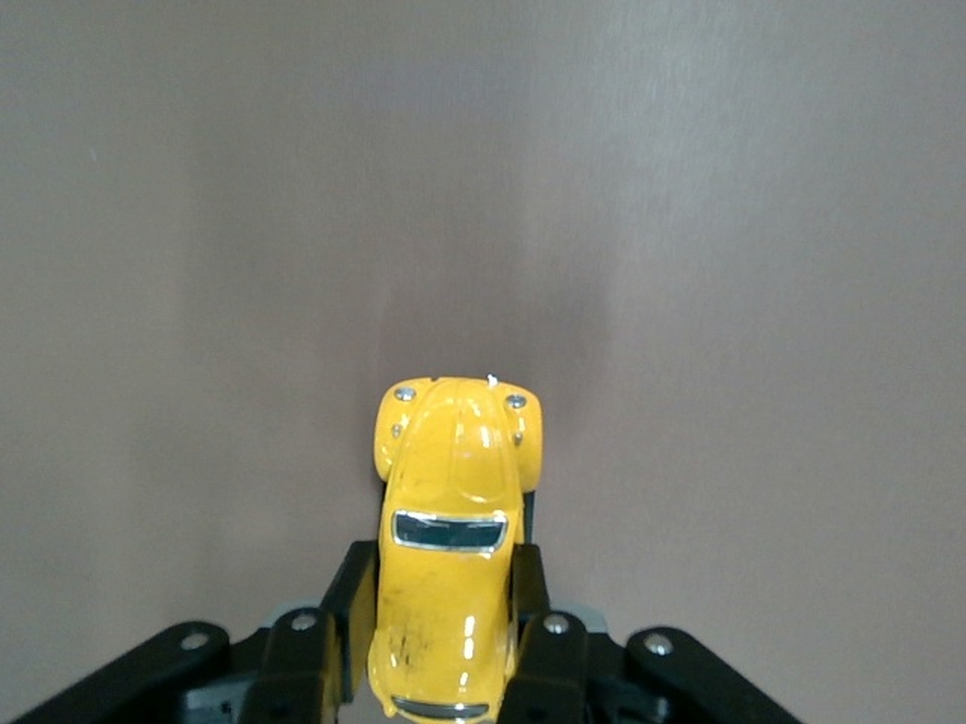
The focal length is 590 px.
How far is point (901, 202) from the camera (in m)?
0.182
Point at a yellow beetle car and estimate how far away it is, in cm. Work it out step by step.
Position in the image: (458, 451)
Endpoints: (379, 547), (512, 551)
Size in pixels = √((512 - 379)² + (551 - 547)²) = 133 px
Physical size ≈ 3.4 cm
Distance from the camera = focal length · physical size / size in pixels = 590 · 3.4 / 133 = 15.1 cm
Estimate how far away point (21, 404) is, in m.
0.200
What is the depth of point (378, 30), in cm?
18.7
